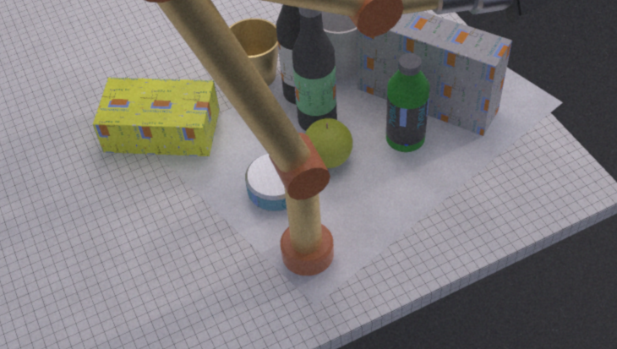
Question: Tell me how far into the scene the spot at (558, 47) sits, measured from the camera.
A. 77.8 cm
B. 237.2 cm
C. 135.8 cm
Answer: B.

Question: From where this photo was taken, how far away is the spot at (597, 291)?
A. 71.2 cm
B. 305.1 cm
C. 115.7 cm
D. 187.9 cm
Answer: D.

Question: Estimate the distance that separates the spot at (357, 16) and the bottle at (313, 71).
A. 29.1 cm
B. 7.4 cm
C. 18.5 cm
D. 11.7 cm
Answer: A.

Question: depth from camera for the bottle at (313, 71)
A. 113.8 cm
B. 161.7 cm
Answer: A.

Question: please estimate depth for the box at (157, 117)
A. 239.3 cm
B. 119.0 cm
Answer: B.

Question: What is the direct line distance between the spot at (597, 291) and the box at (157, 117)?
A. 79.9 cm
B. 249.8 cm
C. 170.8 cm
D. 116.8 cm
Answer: D.

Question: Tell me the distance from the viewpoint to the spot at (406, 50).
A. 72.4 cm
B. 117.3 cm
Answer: B.

